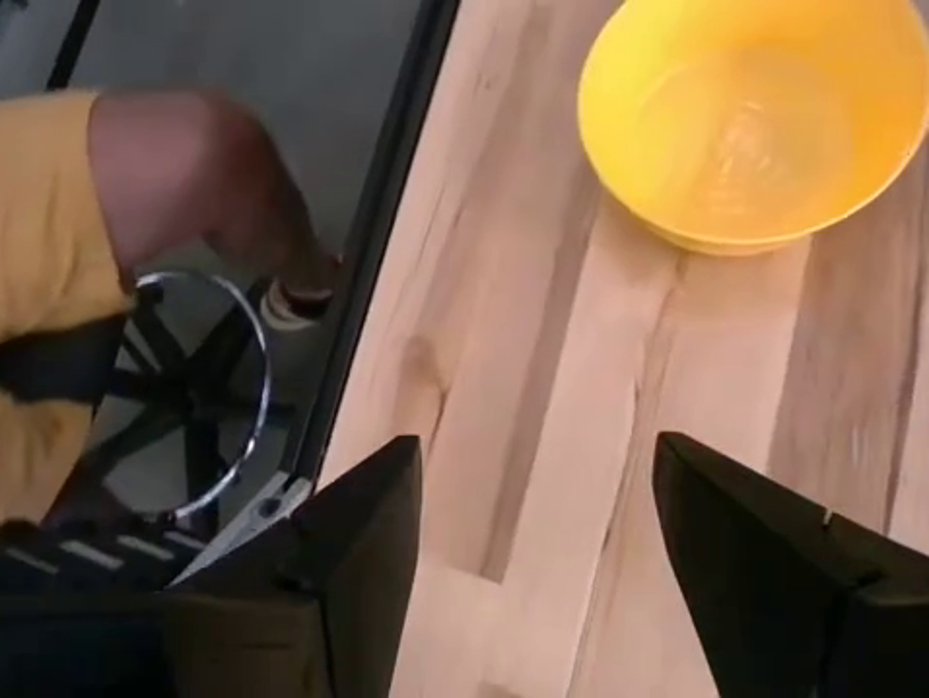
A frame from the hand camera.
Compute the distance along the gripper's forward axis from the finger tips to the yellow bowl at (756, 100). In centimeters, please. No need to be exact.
Around 19 cm forward.
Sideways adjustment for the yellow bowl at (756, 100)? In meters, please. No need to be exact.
It comes to 0.10 m right.
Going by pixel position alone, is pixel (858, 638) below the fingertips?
Yes.
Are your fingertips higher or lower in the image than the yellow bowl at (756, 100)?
The fingertips are lower in the image.
